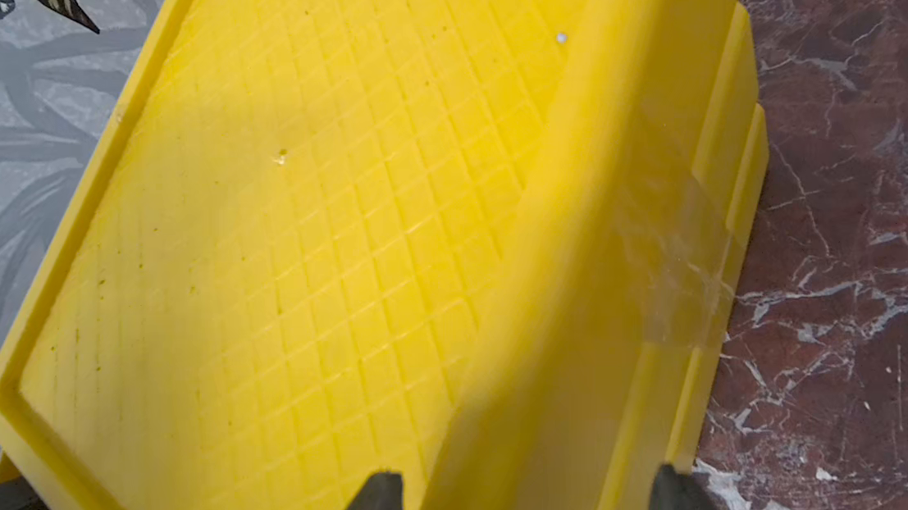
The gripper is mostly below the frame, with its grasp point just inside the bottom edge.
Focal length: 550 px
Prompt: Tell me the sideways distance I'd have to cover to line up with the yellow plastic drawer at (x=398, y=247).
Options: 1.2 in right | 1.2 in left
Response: 1.2 in left

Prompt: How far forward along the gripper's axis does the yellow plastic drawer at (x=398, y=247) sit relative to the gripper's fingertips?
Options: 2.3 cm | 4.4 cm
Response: 4.4 cm

